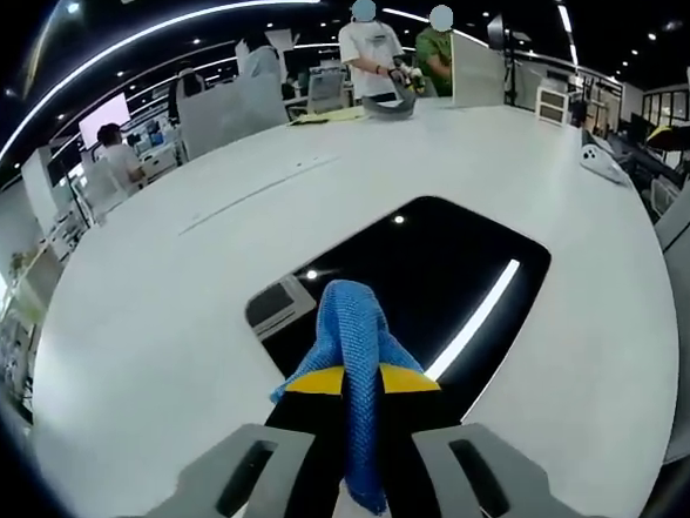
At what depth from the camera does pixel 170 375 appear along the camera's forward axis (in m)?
0.139

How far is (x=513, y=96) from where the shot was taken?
1.322 m

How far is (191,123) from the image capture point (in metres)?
0.745

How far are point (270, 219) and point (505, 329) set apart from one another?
261 millimetres

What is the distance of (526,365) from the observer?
0.112 metres

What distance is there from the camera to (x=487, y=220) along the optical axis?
0.217 m

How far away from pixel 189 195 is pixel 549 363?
582 mm

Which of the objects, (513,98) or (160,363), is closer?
(160,363)

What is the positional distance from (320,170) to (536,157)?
0.443 m

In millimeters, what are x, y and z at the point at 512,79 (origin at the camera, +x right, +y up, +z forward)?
(1312, 1439, 1231)

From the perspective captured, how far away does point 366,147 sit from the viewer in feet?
1.478

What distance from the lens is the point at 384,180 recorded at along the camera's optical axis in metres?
0.321

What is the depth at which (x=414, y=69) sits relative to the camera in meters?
1.193

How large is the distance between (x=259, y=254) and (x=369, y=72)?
1598 mm

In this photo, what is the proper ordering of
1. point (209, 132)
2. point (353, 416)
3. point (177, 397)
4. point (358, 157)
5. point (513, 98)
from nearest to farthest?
point (353, 416), point (177, 397), point (358, 157), point (209, 132), point (513, 98)

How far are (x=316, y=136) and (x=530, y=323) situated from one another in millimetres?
617

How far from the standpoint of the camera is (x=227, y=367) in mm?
144

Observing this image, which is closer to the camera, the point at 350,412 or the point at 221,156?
the point at 350,412

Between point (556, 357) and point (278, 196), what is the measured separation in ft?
1.157

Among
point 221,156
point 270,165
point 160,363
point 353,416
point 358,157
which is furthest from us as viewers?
point 221,156

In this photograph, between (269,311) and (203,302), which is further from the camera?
(203,302)

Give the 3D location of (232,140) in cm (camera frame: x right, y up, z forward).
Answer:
(-46.6, 48.5, 86.2)

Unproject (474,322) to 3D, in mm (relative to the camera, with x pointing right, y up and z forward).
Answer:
(83, -41, 140)
